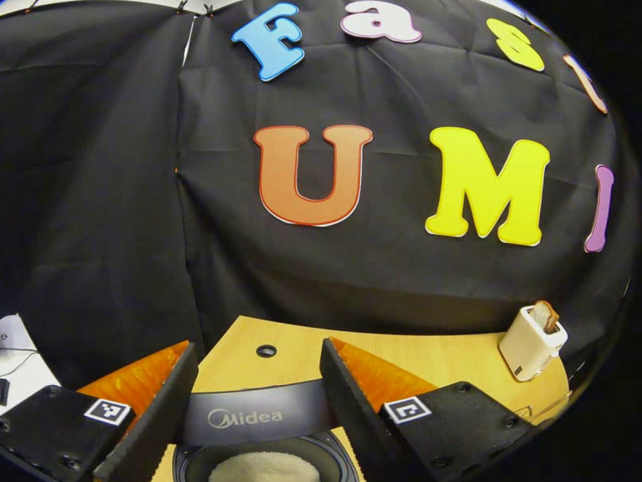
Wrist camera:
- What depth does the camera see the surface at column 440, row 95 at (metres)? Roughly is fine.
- Approx. 0.46 m.
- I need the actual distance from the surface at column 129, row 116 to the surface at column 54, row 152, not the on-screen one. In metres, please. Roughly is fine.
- Approx. 0.25 m.
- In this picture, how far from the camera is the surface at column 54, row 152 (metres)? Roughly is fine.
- Approx. 0.36 m.
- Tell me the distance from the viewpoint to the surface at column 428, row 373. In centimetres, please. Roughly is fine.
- Approx. 54 cm.
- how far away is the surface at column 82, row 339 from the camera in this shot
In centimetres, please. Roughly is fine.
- Approx. 54 cm.
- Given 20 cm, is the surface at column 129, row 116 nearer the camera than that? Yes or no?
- No.
